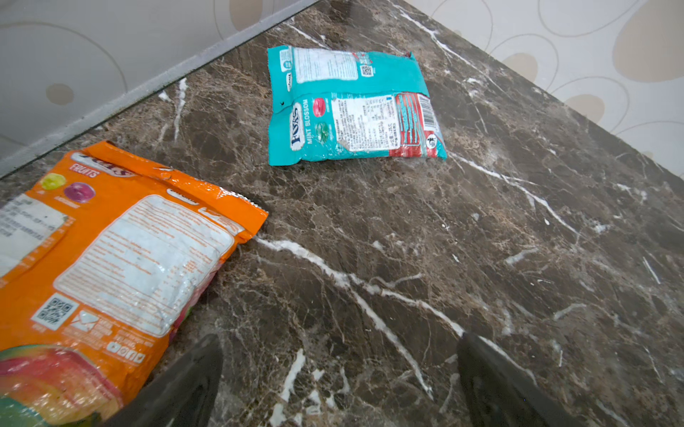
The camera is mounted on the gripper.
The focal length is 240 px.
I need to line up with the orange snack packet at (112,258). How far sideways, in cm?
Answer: Left: 11.8cm
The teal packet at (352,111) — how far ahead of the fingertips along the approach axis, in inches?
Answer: 6.7in
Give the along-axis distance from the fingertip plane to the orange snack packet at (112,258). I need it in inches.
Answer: 1.5in
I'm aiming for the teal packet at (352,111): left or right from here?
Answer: Right
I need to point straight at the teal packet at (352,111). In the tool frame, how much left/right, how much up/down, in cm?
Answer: Right: 1.2cm and up: 6.6cm
